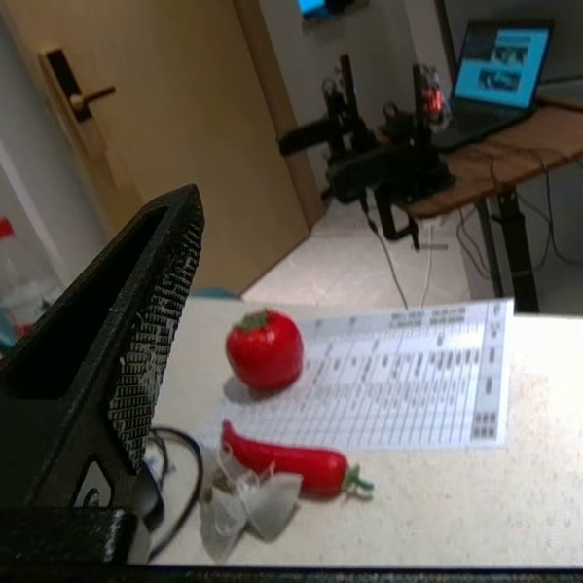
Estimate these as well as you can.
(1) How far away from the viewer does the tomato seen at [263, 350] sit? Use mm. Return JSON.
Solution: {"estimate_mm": 608}
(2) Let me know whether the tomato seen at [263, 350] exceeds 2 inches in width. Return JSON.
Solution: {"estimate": true}
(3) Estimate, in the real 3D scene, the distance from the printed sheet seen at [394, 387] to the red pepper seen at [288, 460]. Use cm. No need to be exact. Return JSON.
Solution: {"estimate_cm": 13}
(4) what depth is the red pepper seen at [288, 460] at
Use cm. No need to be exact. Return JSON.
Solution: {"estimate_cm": 49}
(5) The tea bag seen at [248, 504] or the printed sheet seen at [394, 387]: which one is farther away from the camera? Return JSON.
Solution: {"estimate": "printed sheet"}
